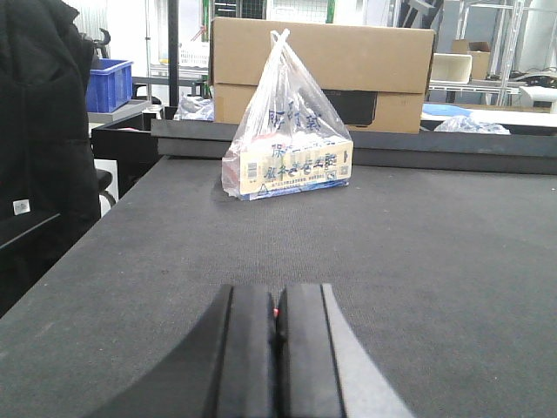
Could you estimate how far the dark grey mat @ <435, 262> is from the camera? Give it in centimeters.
52.1 cm from the camera.
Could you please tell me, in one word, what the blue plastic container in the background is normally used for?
Storage
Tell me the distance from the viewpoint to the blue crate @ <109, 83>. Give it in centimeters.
Around 141.0 cm.
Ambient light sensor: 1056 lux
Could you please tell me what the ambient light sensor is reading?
1056 lux
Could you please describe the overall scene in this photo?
A dark grey surface fills most of the view, with the dark gripper fingers reaching in from the bottom edge. Towards the far side is a clear plastic bag holding a printed yellow and white package, with cardboard packaging behind it. Black fabric hangs at the left, and a blue plastic container and some shelving can be seen in the background.
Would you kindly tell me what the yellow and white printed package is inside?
A clear plastic bag
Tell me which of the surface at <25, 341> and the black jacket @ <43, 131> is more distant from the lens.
The black jacket @ <43, 131> sits farther back.
